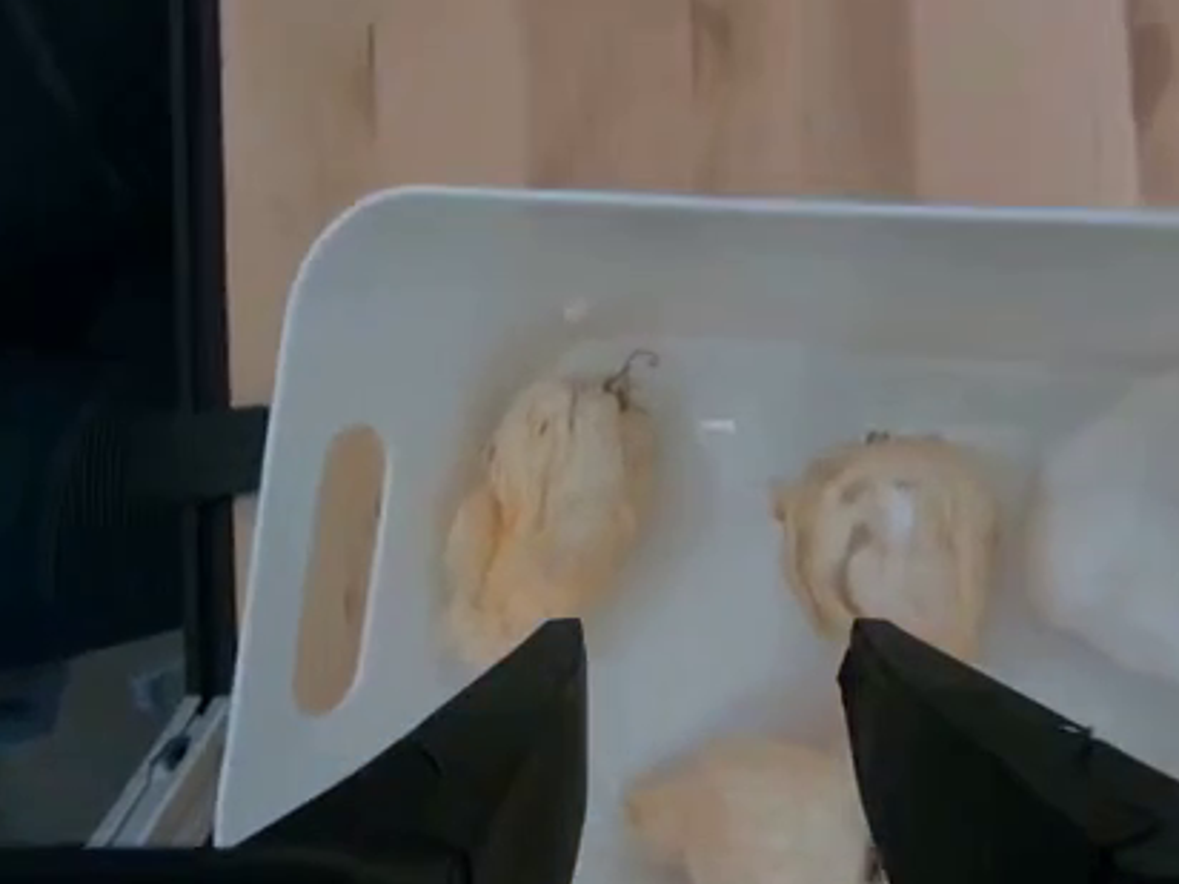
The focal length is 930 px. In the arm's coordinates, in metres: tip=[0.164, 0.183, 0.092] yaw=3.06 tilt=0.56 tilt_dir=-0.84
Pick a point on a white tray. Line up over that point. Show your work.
White tray: at (917, 293)
Where the gripper would land: (856, 603)
Error right in the picture ≈ 0.007 m
Error up in the picture ≈ 0.065 m
Picture right, in the arm's axes = (cos(yaw), sin(yaw)) = (cos(3.06), sin(3.06)) = (-0.997, 0.082)
Picture up, in the arm's axes = (-sin(yaw), cos(yaw)) = (-0.082, -0.997)
Move = error right × picture right + error up × picture up = 0.007 × (-0.997, 0.082) + 0.065 × (-0.082, -0.997) = (-0.012, -0.064) m
Target = tip + move = (0.164, 0.183) + (-0.012, -0.064) = (0.152, 0.119) m
Distance to move = √((-0.012)² + (-0.064)²) = 0.065 m
Lined up before the move (within 0.02 m)? 0.065 ≥ 0.02, so no
